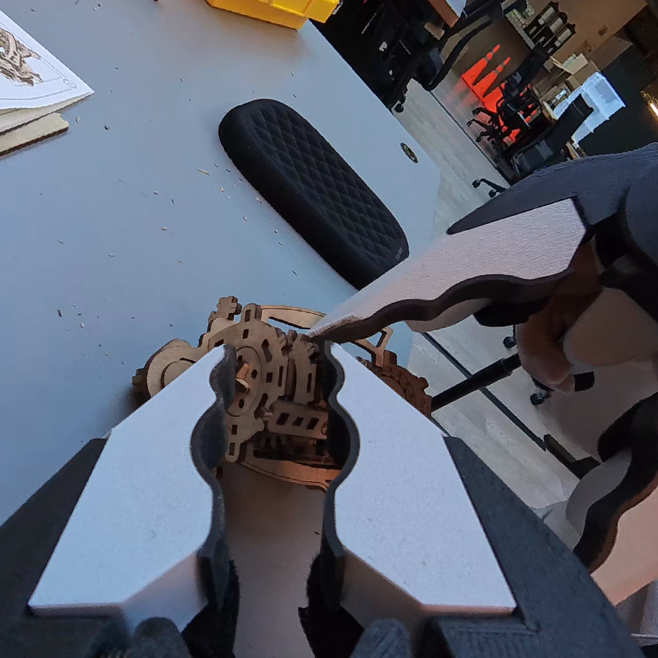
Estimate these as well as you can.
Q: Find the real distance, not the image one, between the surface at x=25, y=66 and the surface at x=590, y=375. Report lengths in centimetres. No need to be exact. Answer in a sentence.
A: From the surface at x=25, y=66 to the surface at x=590, y=375 it is 31cm.
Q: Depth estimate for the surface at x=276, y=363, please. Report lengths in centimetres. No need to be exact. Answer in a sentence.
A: From where the picture was taken, the surface at x=276, y=363 is about 14cm away.
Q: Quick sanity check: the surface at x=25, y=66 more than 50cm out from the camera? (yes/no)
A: no
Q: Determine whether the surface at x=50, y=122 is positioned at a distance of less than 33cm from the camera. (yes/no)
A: yes
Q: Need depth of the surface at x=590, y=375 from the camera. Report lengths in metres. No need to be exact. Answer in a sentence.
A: Seen from the camera, the surface at x=590, y=375 lies at a depth of 0.21m.
